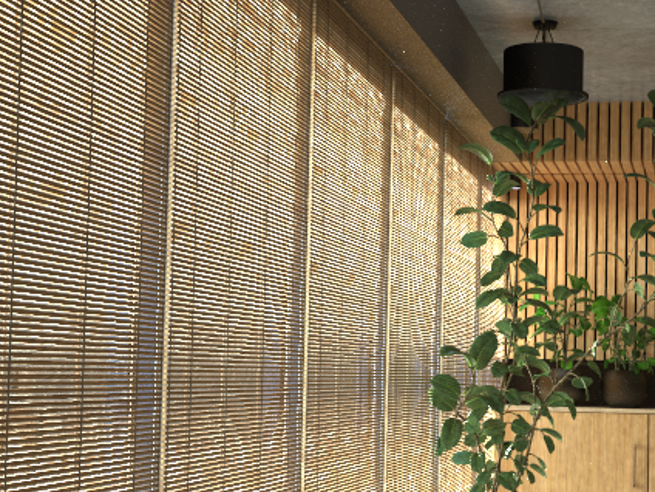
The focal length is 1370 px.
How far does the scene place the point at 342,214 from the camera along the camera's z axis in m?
5.98

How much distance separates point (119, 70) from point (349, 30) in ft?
8.21

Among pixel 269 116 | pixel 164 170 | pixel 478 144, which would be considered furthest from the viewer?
pixel 478 144

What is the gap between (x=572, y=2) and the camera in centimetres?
726

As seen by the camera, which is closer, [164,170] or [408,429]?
[164,170]

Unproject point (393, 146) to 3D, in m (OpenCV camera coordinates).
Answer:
(0.34, -0.50, 6.97)

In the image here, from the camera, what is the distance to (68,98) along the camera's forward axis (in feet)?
11.4

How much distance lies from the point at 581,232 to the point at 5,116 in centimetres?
824

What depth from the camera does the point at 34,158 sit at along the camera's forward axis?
10.8ft

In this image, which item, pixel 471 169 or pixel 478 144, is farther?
pixel 471 169

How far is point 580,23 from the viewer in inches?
303

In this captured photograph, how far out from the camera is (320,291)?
5.65m

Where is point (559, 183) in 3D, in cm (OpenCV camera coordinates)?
(188, -51, 1099)

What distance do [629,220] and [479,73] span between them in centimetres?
320

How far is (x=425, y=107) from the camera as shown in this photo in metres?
7.78

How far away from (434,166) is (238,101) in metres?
3.50

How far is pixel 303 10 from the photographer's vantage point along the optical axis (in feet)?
17.8

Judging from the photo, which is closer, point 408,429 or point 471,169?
point 408,429

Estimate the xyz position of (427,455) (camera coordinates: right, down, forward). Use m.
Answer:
(0.58, 1.21, 7.86)

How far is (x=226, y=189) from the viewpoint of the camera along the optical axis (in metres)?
4.55

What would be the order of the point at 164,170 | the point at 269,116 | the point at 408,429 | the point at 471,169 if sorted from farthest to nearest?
the point at 471,169, the point at 408,429, the point at 269,116, the point at 164,170

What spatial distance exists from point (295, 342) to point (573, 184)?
6.10 m

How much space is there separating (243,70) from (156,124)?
2.60 ft
